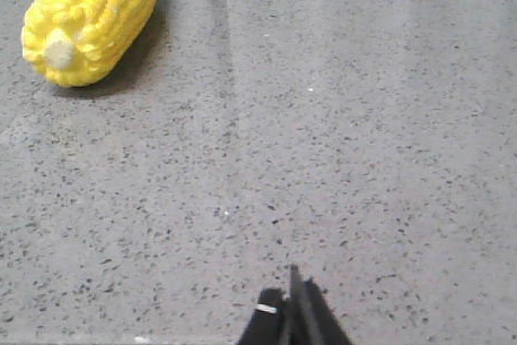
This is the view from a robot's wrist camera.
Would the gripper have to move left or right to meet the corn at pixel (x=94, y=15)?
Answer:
left
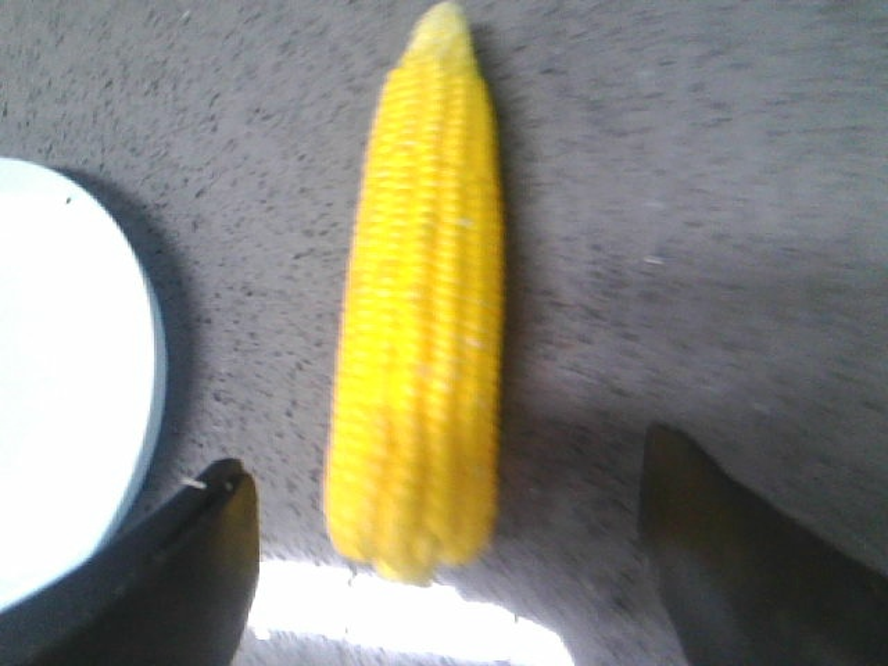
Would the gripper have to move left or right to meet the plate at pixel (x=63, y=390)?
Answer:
left
